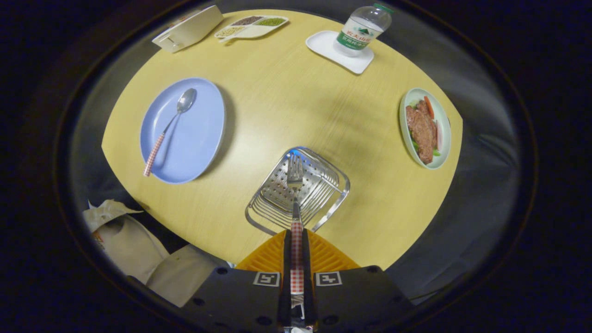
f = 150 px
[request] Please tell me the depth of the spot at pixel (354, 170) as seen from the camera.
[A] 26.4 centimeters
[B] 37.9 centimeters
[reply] [A] 26.4 centimeters
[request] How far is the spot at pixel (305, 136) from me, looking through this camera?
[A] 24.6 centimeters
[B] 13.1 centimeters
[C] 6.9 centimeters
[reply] [A] 24.6 centimeters
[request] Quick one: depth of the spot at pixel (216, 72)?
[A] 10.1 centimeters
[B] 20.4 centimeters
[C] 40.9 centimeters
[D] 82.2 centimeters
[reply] [B] 20.4 centimeters
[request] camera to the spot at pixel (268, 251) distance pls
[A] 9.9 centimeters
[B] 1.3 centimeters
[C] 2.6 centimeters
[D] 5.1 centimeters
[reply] [A] 9.9 centimeters
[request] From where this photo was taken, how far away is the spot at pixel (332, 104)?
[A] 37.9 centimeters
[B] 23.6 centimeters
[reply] [B] 23.6 centimeters
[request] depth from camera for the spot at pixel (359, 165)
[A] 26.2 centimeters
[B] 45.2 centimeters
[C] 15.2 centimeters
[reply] [A] 26.2 centimeters
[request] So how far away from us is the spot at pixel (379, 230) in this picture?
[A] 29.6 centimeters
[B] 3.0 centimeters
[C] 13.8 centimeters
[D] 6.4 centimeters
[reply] [A] 29.6 centimeters
